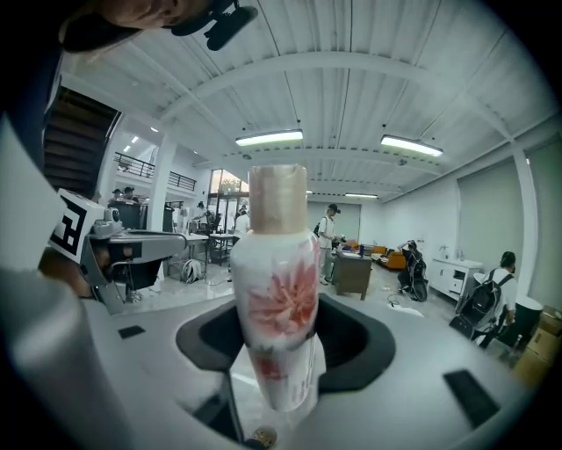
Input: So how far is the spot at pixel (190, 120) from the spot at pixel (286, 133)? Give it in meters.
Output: It comes to 1.85 m.
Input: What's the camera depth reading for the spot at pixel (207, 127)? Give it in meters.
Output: Maybe 2.06 m.
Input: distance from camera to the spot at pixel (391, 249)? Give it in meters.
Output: Around 4.50 m.
